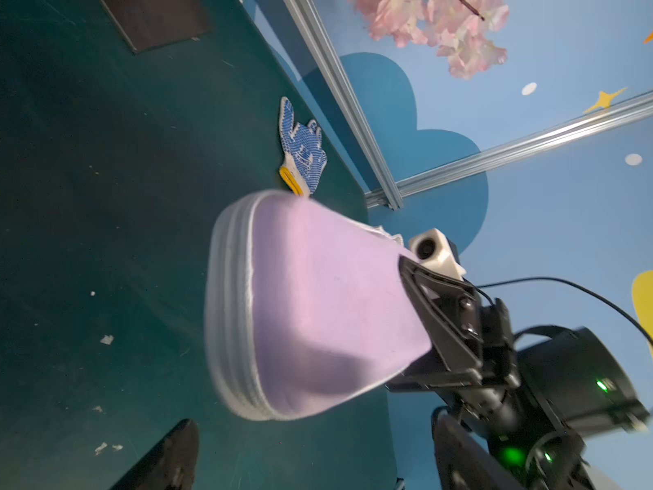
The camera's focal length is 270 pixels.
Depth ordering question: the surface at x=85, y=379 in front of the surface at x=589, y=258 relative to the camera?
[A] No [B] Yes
B
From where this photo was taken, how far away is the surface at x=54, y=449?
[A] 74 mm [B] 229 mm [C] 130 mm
C
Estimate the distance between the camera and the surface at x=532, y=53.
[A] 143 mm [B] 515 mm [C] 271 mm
B
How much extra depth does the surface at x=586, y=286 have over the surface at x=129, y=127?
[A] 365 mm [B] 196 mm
A
